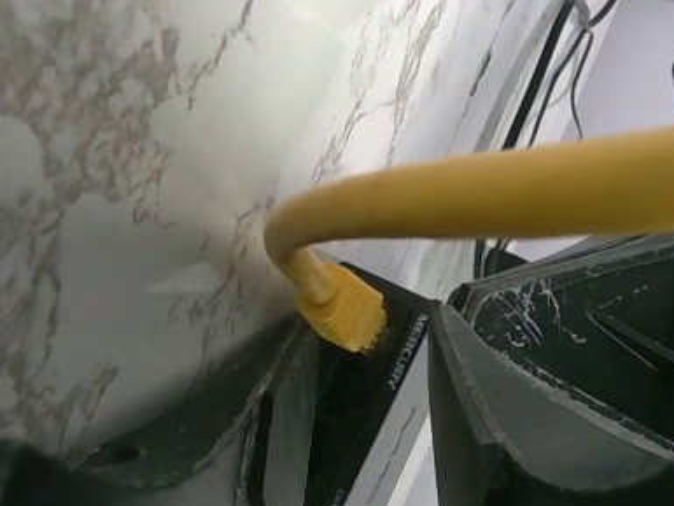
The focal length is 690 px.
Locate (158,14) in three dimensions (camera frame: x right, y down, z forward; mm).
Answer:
(-18, -24, 70)

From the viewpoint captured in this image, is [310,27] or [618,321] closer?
[310,27]

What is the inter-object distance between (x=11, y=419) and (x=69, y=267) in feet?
0.06

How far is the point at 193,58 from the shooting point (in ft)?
0.26

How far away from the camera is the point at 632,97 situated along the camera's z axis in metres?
0.73

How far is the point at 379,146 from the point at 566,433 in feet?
0.28

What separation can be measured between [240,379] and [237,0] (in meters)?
0.05

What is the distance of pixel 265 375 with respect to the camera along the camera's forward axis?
10.5cm

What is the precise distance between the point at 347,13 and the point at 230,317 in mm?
54

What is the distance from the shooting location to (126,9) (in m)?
0.07

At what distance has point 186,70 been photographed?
78mm

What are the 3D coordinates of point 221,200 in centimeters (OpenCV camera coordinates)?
(-1.6, -0.7, 9.8)

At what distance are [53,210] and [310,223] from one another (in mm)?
30

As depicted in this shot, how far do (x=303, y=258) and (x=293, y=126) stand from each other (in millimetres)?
21

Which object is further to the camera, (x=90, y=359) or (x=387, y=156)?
(x=387, y=156)

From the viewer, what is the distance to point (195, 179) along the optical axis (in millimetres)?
89

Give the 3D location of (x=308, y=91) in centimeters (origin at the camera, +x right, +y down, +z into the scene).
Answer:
(-0.4, -2.6, 10.9)

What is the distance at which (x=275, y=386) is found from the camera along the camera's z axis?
0.10m

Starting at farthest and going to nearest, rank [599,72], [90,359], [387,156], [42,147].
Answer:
[599,72] → [387,156] → [90,359] → [42,147]

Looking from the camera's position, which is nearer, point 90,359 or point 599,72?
point 90,359

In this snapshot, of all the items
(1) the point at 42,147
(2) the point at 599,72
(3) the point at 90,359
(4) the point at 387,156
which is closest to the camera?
(1) the point at 42,147

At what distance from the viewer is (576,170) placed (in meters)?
0.06

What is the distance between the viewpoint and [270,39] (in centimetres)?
9.2
